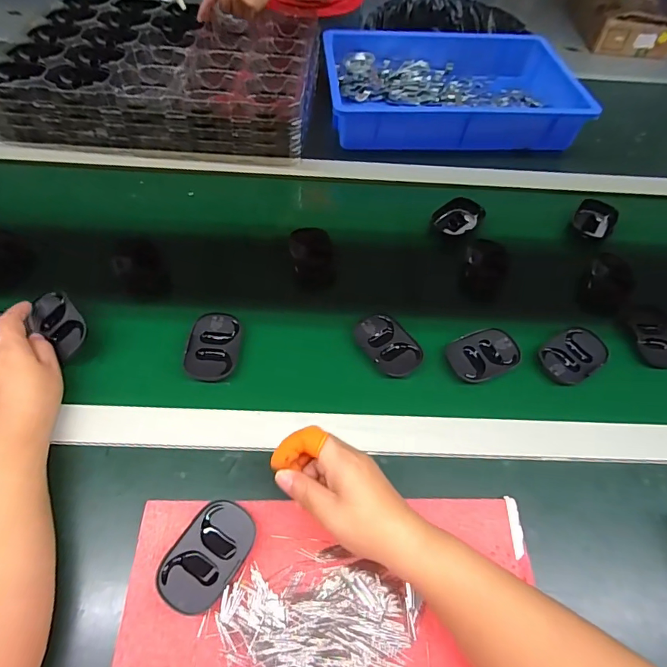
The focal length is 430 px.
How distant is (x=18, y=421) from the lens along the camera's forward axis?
1.277 ft

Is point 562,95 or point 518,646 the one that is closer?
point 518,646

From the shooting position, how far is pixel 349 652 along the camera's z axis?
0.346m

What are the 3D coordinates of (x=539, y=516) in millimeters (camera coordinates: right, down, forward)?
(202, 179, 426)

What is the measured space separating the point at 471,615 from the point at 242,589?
0.185m

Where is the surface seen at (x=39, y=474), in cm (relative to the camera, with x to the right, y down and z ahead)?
(-26.1, 12.5, 38.7)

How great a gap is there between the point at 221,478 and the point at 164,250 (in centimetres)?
30.8

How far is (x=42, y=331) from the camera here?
48.6 cm

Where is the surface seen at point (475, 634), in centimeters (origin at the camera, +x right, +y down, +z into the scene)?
(10.1, 21.3, 30.8)

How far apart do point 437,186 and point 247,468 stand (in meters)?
0.608

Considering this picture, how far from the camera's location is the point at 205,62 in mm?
742

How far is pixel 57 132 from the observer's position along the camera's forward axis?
66.4cm

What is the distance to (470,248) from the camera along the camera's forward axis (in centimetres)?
59.5

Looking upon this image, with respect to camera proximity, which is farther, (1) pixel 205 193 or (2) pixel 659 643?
(1) pixel 205 193

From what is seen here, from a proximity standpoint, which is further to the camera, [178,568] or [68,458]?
[68,458]

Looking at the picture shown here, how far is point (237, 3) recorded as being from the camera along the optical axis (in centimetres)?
76.5

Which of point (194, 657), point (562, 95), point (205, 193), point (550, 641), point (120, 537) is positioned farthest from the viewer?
point (562, 95)

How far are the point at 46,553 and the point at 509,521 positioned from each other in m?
0.403

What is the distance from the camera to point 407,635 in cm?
35.4

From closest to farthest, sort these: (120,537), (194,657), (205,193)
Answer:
(194,657)
(120,537)
(205,193)

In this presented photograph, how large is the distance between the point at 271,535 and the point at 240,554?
31mm

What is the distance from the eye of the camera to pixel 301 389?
1.722 ft

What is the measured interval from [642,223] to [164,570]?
80.0 cm
